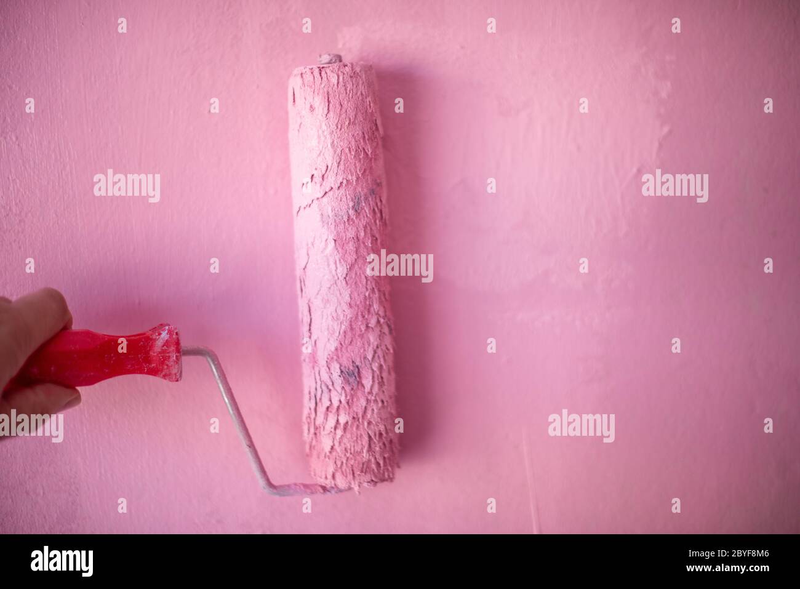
Operator: the paint roller how wide
Robot: approx. 23.6 cm
Operator: Tell me how far it is between the red roller handle @ (103, 357) and the metal rod @ (247, 432).
Robot: approx. 8.9 cm
